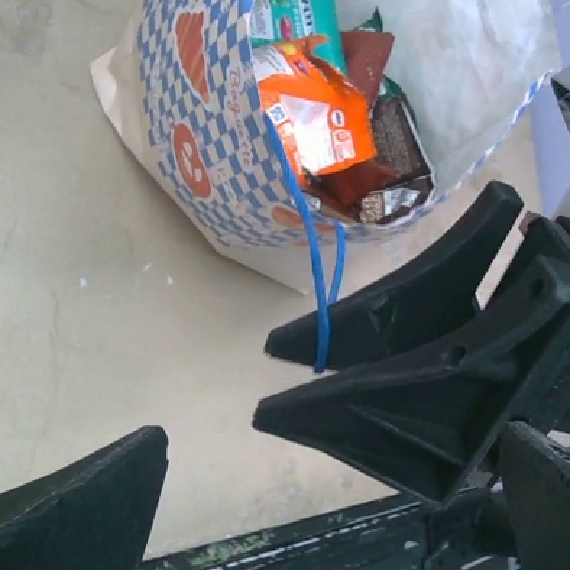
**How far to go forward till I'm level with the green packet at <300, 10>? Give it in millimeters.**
426

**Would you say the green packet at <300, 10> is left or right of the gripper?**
left

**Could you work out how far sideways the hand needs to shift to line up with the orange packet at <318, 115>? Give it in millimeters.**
22 to the left

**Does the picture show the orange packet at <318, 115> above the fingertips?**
yes

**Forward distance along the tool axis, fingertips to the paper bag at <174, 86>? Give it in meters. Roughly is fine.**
0.30

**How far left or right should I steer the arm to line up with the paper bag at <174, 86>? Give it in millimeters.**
116 to the left

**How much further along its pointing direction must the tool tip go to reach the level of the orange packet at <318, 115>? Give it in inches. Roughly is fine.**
13

